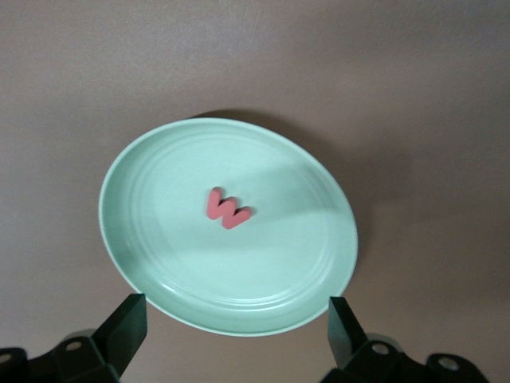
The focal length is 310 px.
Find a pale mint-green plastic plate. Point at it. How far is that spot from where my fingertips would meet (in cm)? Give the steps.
Where the fingertips would meet: at (238, 311), depth ≈ 16.4 cm
Pale mint-green plastic plate: at (263, 277), depth ≈ 27.4 cm
Ahead = object depth - fingertip depth = 27.4 - 16.4 = 11.0 cm
Right of the fingertips ≈ 1.6 cm
Down from the fingertips ≈ 1.1 cm
Straight-line distance = √(ahead² + right² + down²) = √(11.0² + 1.6² + 1.1²) = 11.2 cm
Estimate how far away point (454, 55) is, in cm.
18.0
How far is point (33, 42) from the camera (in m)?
0.213
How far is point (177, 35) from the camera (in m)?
0.197
